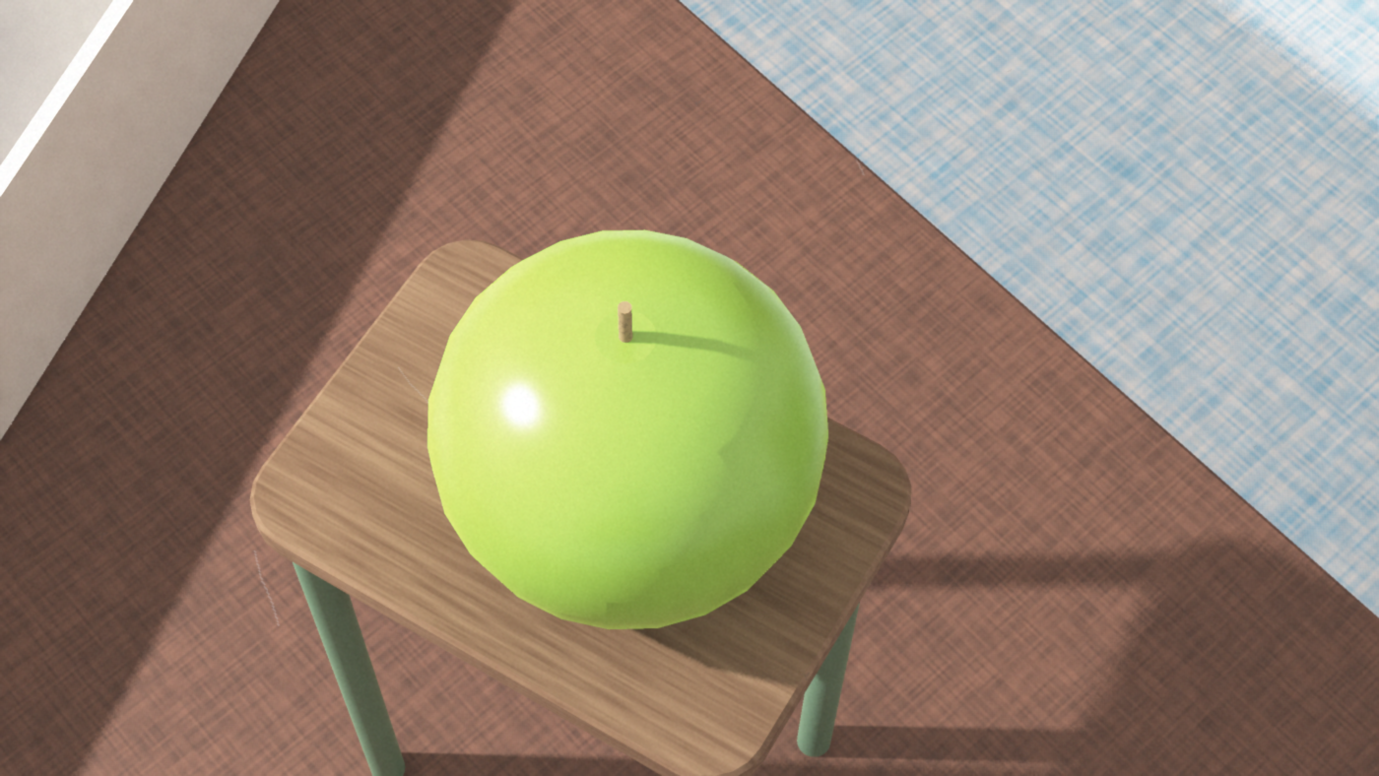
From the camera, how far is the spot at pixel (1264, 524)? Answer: approximately 0.620 metres
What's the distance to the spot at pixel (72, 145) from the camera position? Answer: approximately 0.608 metres
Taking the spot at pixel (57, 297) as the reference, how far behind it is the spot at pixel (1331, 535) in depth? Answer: approximately 0.887 metres
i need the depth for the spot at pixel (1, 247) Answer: approximately 0.589 metres
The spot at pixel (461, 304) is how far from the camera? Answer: approximately 0.459 metres
